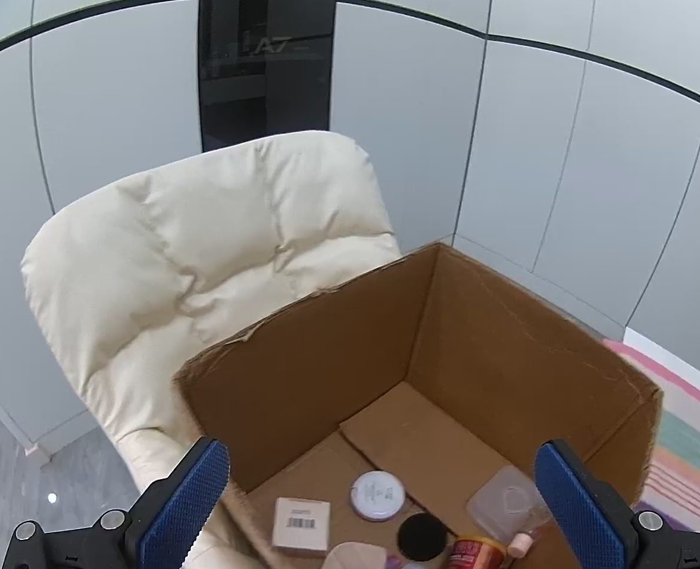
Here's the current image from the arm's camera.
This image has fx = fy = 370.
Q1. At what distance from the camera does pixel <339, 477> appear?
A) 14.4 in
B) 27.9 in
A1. A

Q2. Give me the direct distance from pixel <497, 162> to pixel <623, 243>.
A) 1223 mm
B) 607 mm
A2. B

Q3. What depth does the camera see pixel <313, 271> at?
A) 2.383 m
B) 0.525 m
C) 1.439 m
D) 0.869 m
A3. B

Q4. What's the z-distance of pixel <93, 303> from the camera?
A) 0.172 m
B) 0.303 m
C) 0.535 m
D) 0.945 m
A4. B

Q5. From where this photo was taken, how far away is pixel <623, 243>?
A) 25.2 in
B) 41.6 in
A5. B

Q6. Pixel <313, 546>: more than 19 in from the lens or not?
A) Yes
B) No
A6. B

